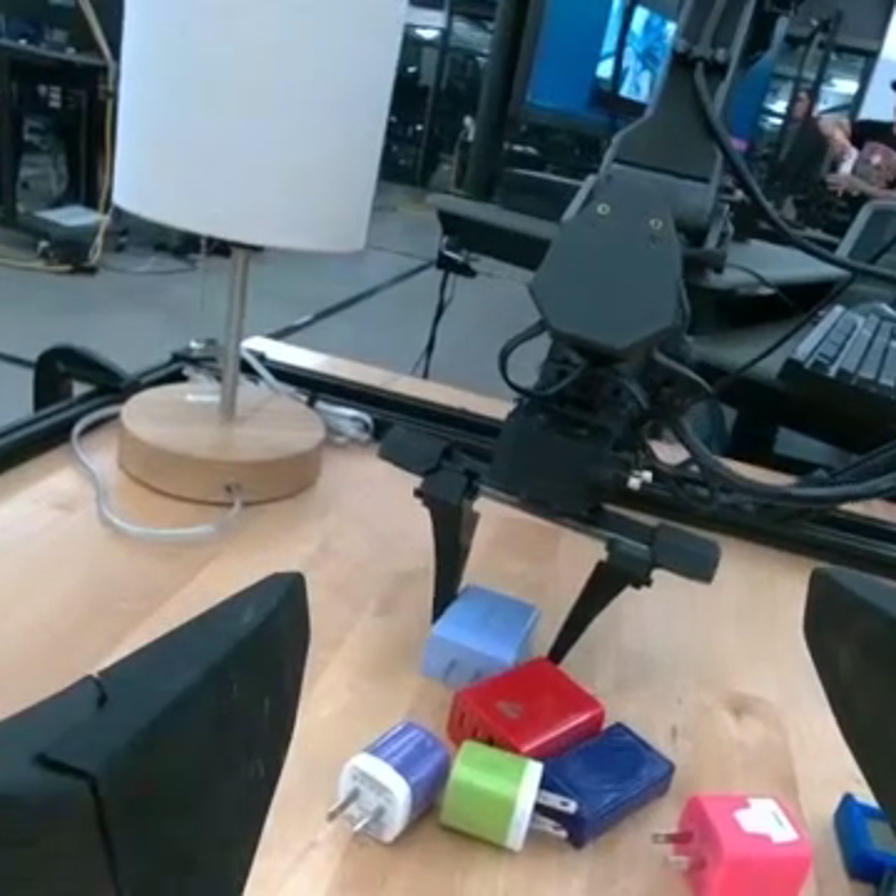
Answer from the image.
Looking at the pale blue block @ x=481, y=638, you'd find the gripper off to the right in this shot.
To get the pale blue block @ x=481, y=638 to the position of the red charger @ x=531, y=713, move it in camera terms 2cm right, 2cm down and 5cm back.
